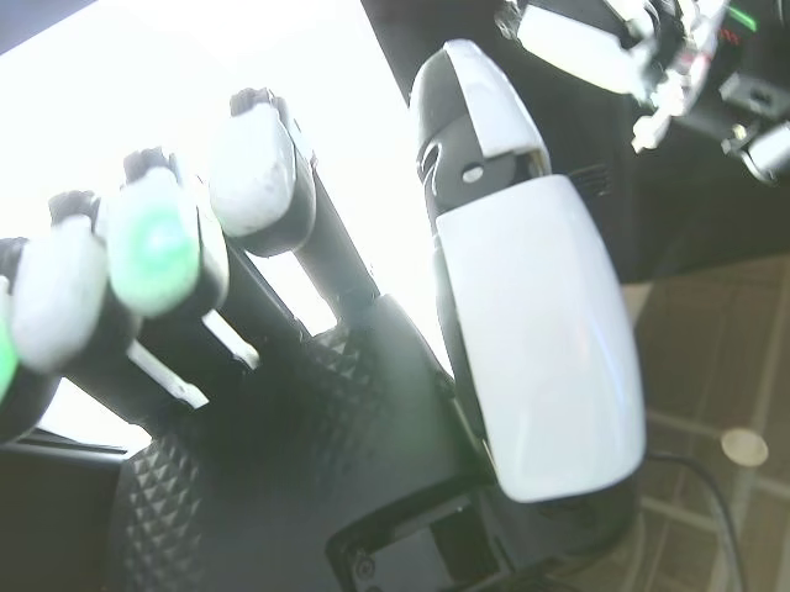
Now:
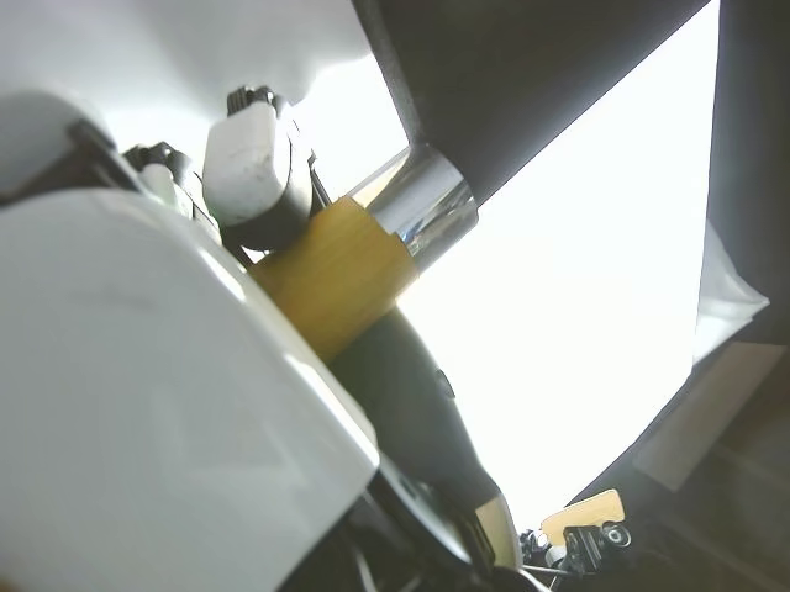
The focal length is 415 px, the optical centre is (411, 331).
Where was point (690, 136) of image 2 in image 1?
[380, 108]
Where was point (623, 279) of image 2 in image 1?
[356, 232]
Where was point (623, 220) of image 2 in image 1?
[334, 179]
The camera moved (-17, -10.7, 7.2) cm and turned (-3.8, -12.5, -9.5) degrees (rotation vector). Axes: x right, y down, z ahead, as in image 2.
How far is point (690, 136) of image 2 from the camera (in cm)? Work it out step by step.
Same point in image 1: (380, 108)
Lens distortion: too large to triangulate
Depth by eye ≈ 41.3 cm
